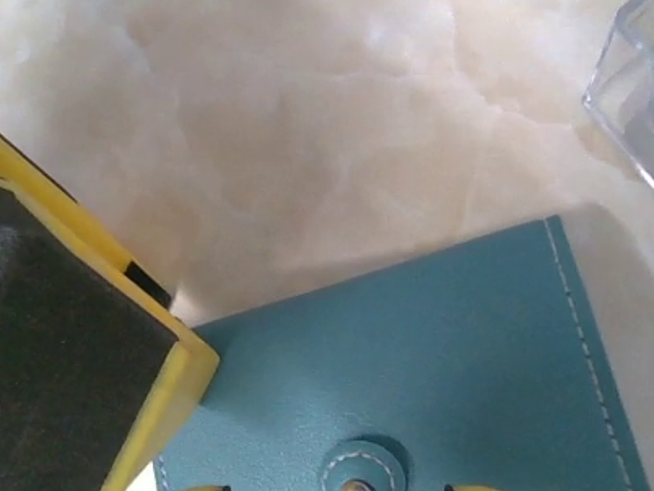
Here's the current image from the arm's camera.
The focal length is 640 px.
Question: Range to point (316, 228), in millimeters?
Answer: 160mm

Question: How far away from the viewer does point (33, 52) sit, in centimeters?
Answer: 20.1cm

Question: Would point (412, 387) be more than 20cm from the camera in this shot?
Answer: no

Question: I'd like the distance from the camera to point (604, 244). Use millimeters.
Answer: 136mm

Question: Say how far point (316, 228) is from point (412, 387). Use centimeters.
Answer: 4.9cm

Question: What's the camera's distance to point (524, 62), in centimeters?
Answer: 14.8cm

